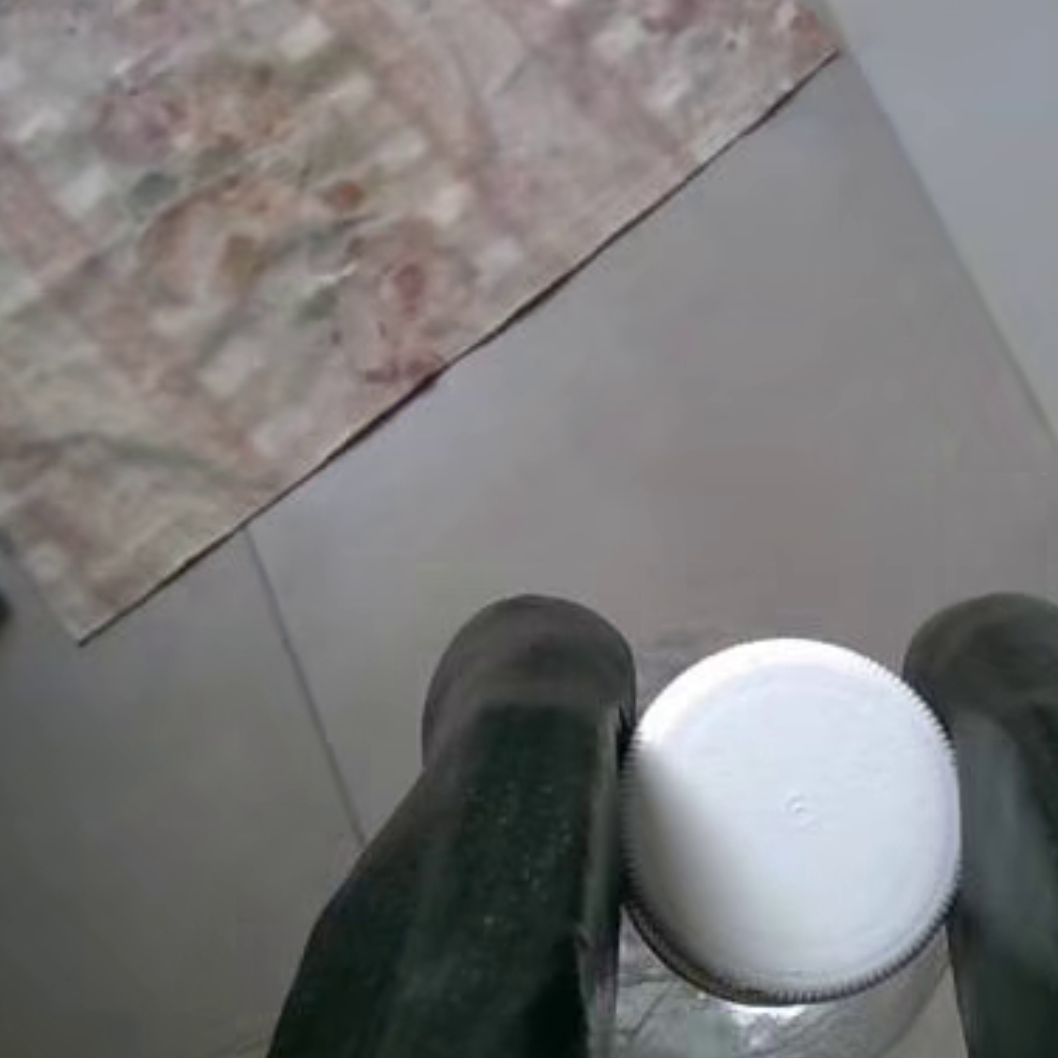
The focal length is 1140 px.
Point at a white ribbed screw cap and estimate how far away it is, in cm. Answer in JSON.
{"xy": [789, 823], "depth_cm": 8.4}
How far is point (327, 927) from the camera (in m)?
0.063
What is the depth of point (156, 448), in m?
0.721
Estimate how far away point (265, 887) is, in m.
0.688
